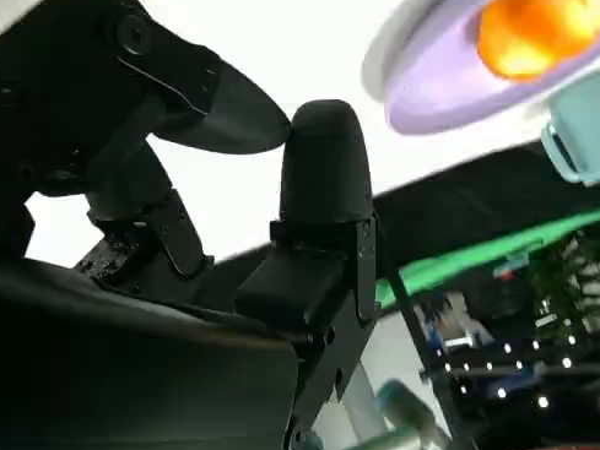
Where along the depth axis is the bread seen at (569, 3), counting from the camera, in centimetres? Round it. 22 cm
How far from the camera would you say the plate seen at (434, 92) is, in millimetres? 347 mm
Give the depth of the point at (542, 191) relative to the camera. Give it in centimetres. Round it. 97 cm
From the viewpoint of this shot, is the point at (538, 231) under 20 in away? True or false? false
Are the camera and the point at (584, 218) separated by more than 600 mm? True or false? true
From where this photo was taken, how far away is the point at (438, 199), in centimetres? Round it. 95 cm
